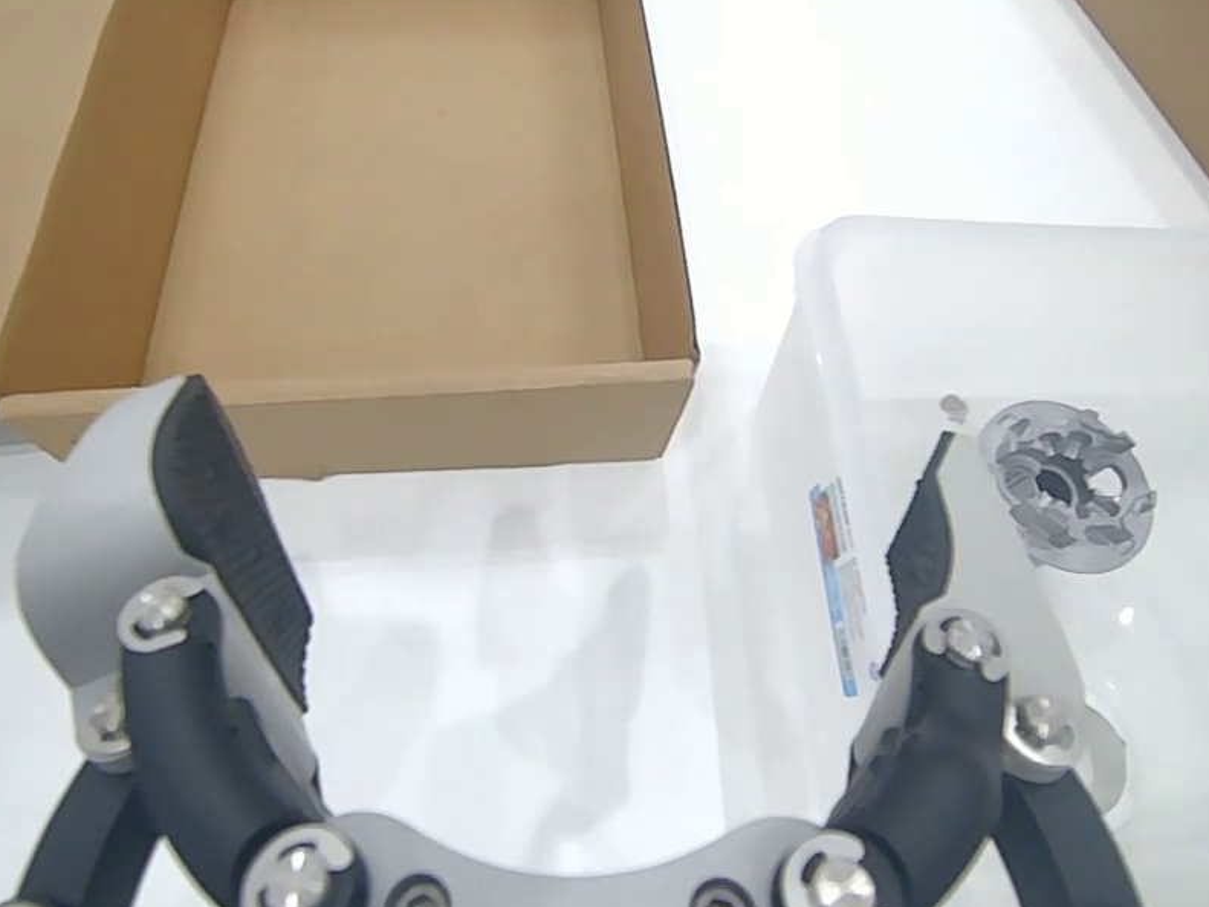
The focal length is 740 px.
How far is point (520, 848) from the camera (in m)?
0.229
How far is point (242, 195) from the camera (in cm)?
34.0
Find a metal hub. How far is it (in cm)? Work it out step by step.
Position in the image: (1073, 487)
Opposite edges: (1037, 401), (1112, 568)
Size in pixels = sqrt((1112 - 1037)**2 + (568 - 401)**2) = 183 px
Actual size ~ 5.7 cm
Depth = focal length * actual size / size in pixels = 740 * 5.7 / 183 = 23.0 cm
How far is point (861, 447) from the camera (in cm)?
18.9
